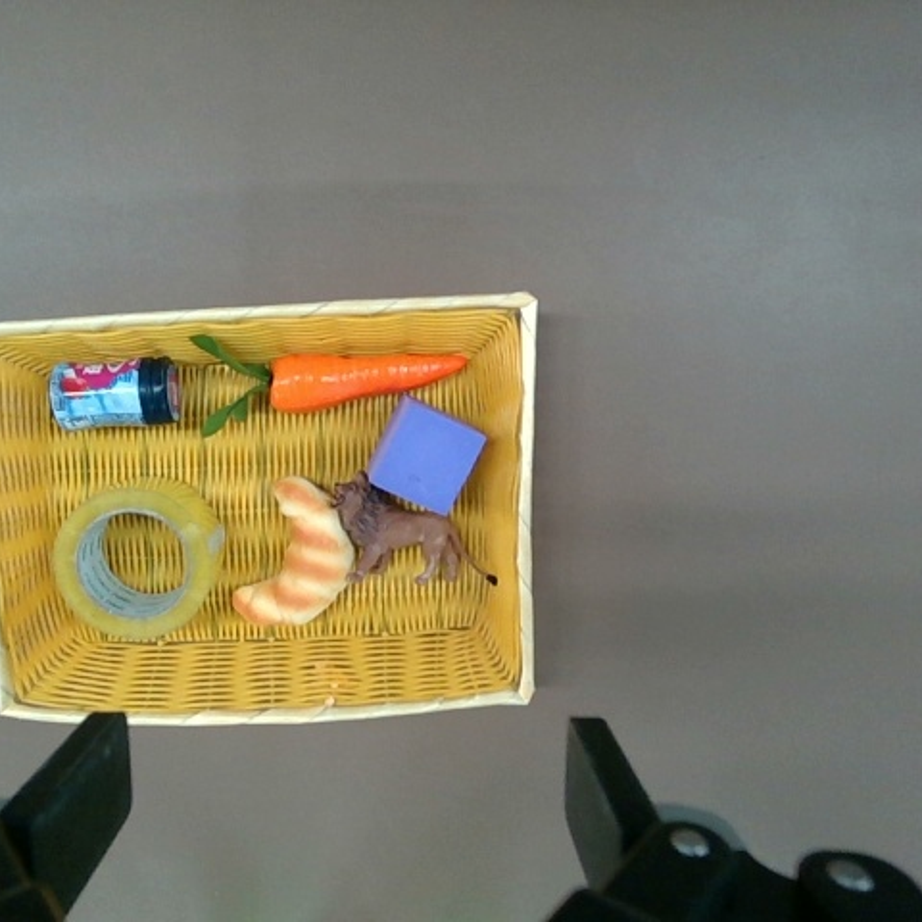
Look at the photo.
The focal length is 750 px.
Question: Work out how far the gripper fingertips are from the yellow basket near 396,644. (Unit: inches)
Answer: 16.6

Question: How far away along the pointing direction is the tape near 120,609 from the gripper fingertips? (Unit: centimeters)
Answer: 36.9

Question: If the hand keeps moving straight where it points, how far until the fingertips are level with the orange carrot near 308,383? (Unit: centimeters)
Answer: 36.8

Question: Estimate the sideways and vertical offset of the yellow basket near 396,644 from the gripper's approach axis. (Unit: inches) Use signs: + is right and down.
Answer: (0.3, 5.0)

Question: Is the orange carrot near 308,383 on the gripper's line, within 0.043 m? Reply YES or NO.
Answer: NO

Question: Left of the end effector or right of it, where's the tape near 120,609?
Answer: left

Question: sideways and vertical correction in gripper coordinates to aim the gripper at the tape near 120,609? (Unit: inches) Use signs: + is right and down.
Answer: (-7.6, 3.5)

